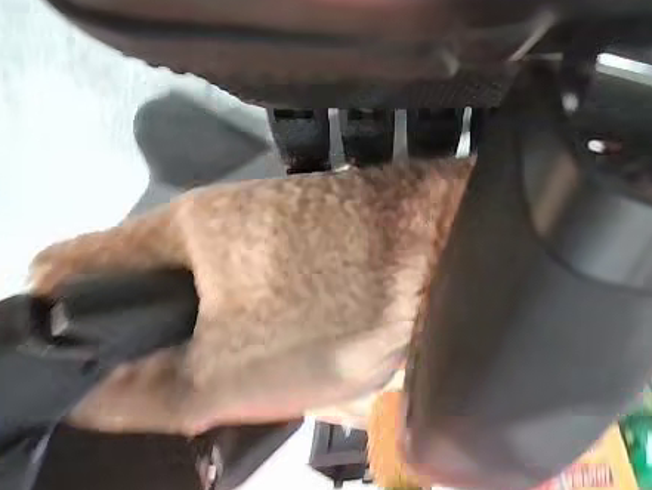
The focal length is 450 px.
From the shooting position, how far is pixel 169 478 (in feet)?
0.642

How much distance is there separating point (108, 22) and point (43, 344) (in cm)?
7.1

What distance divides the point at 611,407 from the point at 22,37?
2.738 ft

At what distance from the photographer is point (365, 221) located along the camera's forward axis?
97 mm

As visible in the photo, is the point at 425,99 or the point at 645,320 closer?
the point at 645,320

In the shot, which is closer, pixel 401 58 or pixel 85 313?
pixel 401 58

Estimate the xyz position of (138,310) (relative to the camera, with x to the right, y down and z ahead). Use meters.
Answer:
(-0.039, 0.014, 0.106)

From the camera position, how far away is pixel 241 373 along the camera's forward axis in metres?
0.107

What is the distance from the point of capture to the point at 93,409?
5.01 inches

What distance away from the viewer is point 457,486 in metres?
0.098

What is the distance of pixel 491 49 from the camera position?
56mm

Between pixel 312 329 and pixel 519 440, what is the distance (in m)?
0.047

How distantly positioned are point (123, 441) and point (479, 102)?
7.14 inches

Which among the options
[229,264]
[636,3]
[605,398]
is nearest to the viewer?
[636,3]

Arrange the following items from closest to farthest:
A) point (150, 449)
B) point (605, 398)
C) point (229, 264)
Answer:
point (605, 398), point (229, 264), point (150, 449)

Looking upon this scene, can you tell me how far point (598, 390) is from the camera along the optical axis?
0.067 meters

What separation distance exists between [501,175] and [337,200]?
0.046 metres

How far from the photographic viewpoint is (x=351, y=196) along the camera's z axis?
9.8 centimetres

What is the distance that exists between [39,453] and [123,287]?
0.062m

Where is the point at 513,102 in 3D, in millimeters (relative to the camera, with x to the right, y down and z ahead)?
(26, -20, 58)

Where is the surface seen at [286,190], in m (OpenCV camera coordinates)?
(-0.009, -0.012, 0.102)

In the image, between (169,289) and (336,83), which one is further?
(169,289)

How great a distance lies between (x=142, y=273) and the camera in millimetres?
110
